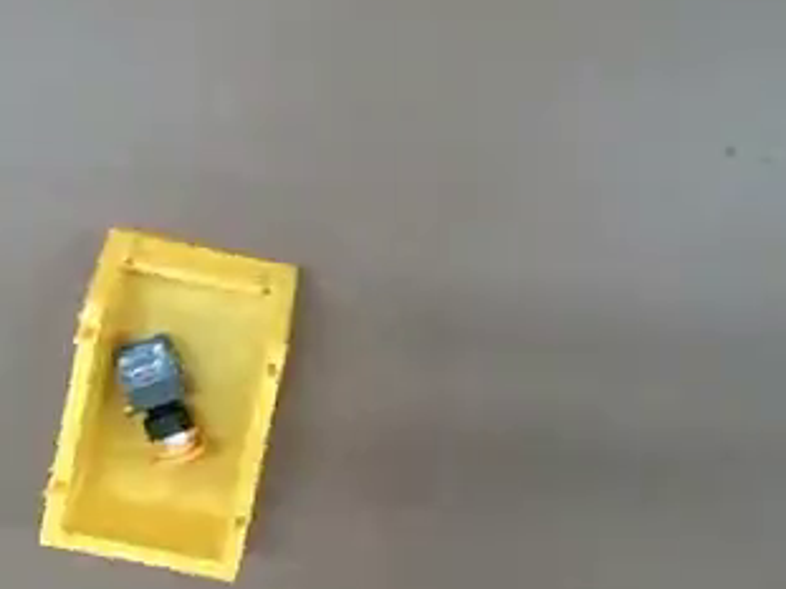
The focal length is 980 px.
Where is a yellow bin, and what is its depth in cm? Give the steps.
Pixel: (120, 504)
Edges: (138, 560), (200, 246)
Size in pixels = √((200 - 138)² + (560 - 246)²) = 320 px
Real size ≈ 18.5 cm
Depth = focal length · real size / size in pixels = 980 · 18.5 / 320 = 56.7 cm
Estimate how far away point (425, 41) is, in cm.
60.3
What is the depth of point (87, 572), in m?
0.634
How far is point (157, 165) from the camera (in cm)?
60.5
